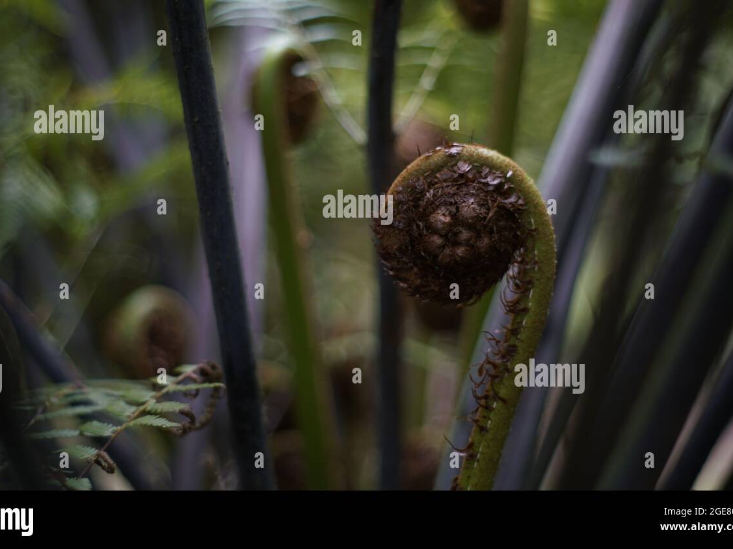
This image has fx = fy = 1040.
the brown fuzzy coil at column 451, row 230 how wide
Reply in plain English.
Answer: The width of the brown fuzzy coil at column 451, row 230 is 4.6cm.
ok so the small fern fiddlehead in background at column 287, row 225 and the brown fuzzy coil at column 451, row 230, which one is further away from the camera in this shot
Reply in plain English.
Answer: From the camera's viewpoint, the farther of the small fern fiddlehead in background at column 287, row 225 and the brown fuzzy coil at column 451, row 230 is the small fern fiddlehead in background.
